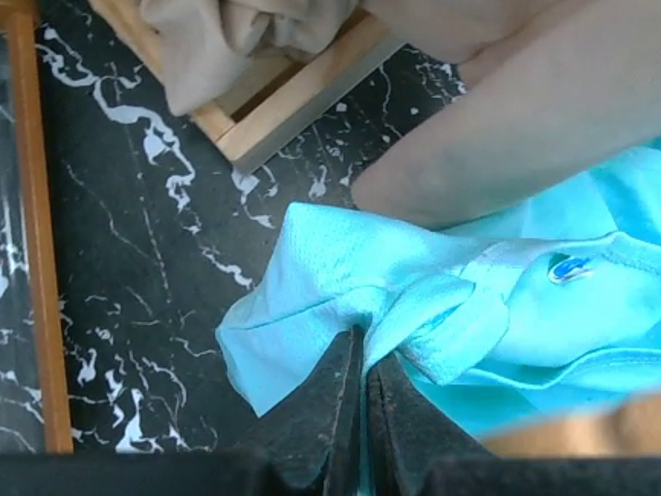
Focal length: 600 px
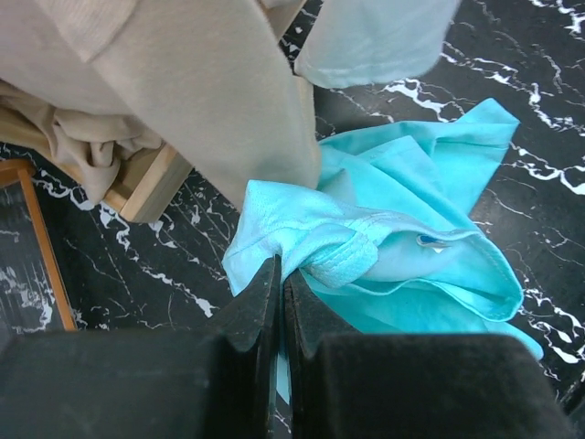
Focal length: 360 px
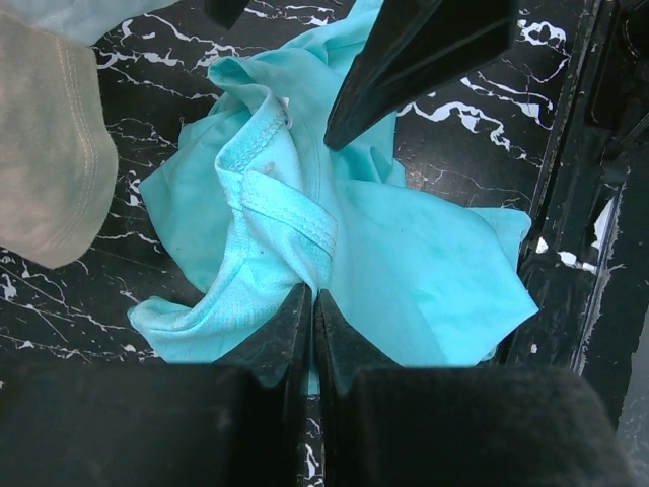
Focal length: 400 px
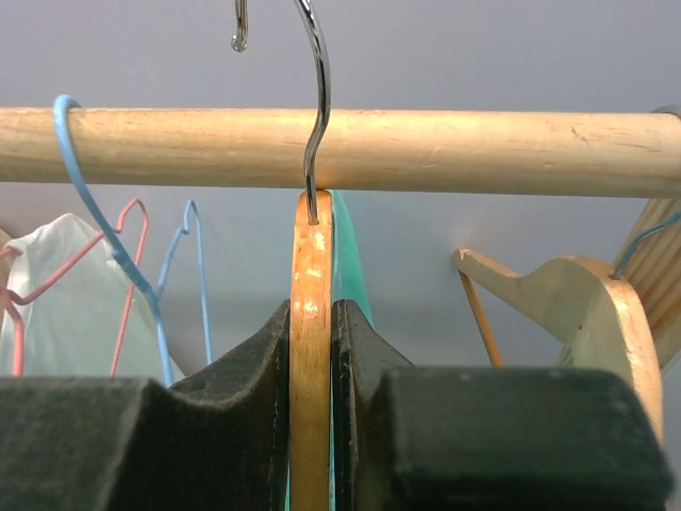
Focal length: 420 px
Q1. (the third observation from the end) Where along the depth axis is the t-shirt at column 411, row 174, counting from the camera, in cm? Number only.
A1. 33.5

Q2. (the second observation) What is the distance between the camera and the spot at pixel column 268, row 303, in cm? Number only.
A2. 9.6

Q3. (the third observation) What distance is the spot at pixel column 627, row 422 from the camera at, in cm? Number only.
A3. 36.2

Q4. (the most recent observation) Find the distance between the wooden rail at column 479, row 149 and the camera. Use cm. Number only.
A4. 14.1

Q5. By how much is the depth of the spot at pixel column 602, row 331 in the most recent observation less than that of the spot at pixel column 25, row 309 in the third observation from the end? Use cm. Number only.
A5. 25.3

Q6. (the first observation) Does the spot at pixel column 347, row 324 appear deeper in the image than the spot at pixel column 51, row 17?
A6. No.

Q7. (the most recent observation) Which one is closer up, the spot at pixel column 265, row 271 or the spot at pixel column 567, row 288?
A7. spot at pixel column 567, row 288

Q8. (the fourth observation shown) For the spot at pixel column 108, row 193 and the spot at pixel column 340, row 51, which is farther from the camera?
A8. spot at pixel column 108, row 193

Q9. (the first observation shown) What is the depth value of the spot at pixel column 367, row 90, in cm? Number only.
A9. 40.3

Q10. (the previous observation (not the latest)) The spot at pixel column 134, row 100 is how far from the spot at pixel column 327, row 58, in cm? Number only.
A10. 17.1

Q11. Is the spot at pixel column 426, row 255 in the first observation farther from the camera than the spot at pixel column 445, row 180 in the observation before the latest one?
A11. No.

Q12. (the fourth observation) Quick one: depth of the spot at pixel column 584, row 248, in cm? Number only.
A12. 41.1

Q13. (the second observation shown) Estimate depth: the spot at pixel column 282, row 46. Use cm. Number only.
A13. 39.3

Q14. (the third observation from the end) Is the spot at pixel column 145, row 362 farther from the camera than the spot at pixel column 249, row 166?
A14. No.

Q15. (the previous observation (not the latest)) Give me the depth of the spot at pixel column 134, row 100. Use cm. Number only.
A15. 34.3

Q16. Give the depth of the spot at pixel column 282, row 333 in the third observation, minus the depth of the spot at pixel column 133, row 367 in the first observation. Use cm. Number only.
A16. -29.5

